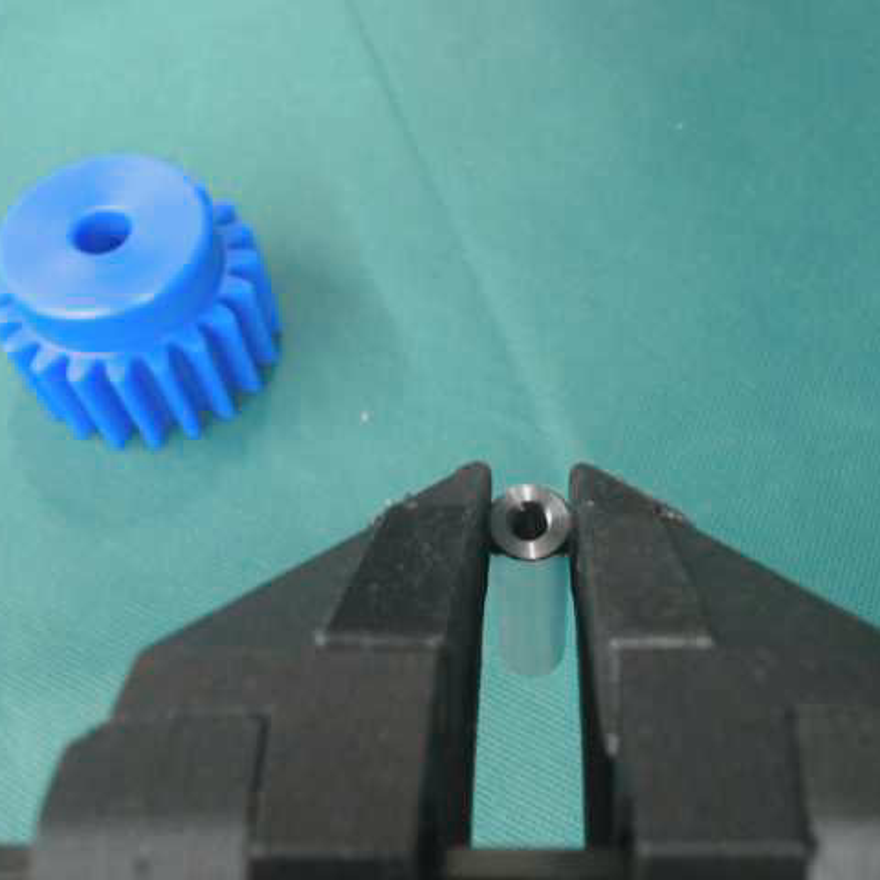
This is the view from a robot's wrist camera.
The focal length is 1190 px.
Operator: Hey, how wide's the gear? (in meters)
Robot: 0.063 metres
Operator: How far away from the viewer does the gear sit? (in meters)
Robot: 0.262 metres
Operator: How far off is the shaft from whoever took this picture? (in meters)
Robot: 0.146 metres
